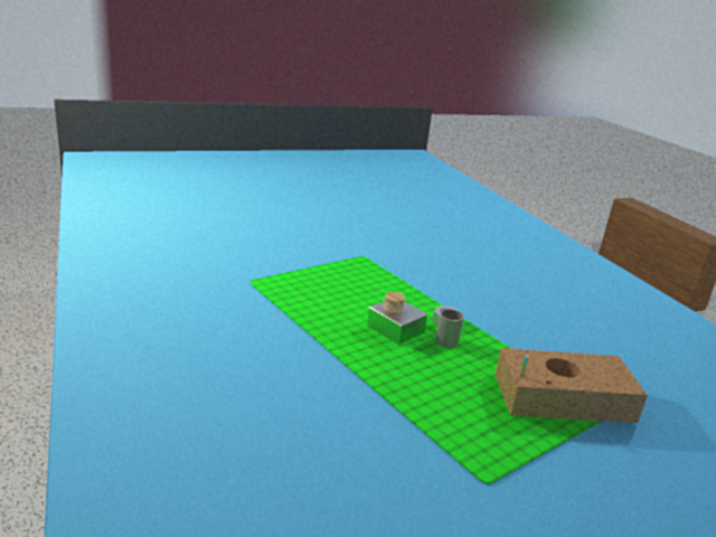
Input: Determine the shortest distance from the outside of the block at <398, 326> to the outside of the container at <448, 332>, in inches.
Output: 0.8 in.
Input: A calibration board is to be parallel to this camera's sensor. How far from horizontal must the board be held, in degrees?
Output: 65 degrees.
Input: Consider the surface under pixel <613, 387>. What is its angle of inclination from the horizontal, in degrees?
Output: 2 degrees.
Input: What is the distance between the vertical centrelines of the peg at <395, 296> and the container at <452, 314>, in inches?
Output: 3.5 in.
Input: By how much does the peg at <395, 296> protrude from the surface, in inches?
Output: 0.8 in.
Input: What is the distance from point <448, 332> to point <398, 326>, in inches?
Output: 2.9 in.
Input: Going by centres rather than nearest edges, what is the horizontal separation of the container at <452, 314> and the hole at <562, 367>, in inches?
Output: 7.0 in.
